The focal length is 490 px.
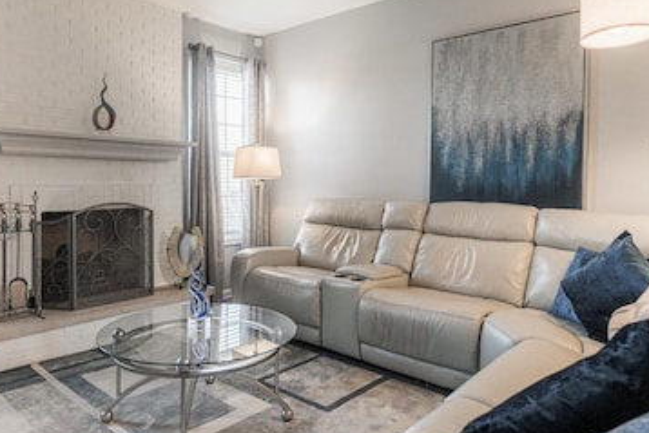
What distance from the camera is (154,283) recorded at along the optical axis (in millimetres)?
4100

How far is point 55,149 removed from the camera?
3375mm

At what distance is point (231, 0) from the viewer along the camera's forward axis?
13.3ft

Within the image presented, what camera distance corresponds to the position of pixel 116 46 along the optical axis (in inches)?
147

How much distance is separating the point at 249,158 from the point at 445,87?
171cm

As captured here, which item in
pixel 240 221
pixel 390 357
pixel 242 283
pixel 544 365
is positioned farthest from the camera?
pixel 240 221

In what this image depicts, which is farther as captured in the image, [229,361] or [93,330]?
[93,330]

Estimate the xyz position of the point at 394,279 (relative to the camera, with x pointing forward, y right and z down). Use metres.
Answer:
(3.43, 0.47, 0.43)

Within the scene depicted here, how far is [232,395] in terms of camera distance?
2.71 metres

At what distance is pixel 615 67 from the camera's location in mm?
3154

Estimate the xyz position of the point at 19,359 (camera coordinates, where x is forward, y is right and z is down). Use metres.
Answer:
(2.99, -1.93, 0.90)

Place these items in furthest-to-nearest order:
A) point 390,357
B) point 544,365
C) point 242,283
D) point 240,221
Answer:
point 240,221, point 242,283, point 390,357, point 544,365

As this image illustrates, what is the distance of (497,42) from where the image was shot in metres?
3.52

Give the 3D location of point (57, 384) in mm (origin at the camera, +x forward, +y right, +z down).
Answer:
(2777, -1556, 969)

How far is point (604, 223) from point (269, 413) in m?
2.18

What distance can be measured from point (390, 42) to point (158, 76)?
2018 mm

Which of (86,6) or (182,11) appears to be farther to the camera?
(182,11)

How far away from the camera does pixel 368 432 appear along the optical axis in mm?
2410

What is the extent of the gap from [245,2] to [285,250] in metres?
2.19

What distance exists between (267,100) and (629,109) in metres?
3.24

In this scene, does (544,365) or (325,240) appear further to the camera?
(325,240)

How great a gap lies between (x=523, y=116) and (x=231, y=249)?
9.69 ft

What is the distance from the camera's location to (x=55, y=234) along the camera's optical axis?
11.5ft
